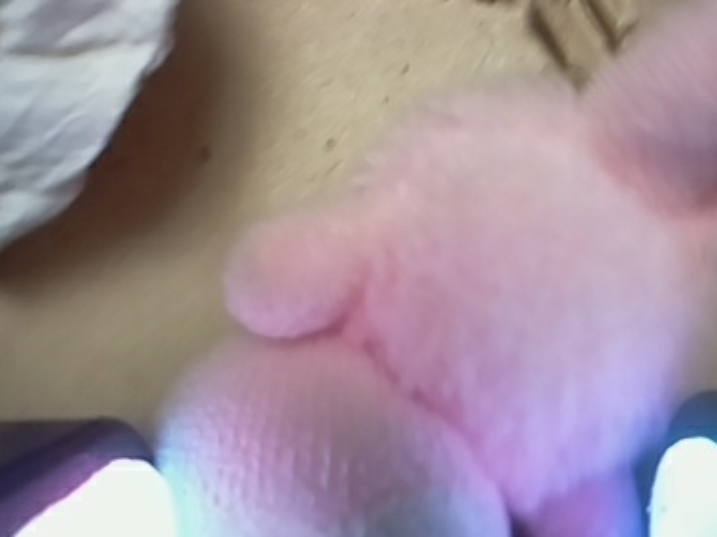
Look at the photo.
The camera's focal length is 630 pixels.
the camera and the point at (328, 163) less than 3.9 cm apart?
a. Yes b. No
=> b
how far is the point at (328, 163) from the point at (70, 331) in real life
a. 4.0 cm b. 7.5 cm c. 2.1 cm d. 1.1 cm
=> a
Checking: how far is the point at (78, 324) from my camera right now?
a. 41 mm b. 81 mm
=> b
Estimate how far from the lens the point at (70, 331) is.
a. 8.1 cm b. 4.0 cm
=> a
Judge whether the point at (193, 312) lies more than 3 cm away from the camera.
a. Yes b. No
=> a
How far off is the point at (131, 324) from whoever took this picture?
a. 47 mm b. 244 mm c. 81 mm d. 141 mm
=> c
